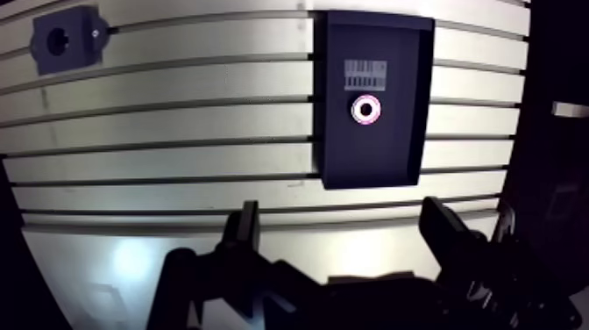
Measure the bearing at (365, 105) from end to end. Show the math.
Real size: about 3.4 cm
Edge pixels: (365, 95), (365, 124)
Size in the image = 124 - 95 = 29 px
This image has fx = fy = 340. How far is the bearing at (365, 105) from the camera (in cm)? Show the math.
Distance from the camera = focal length * real size / size in the image = 340 * 3.4 / 29 = 39.9 cm
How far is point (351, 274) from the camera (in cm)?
49.6
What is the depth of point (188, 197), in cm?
43.6
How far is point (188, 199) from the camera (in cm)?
43.8
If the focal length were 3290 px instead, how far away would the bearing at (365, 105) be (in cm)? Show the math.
Distance from the camera = focal length * real size / size in the image = 3290 * 3.4 / 29 = 385.7 cm
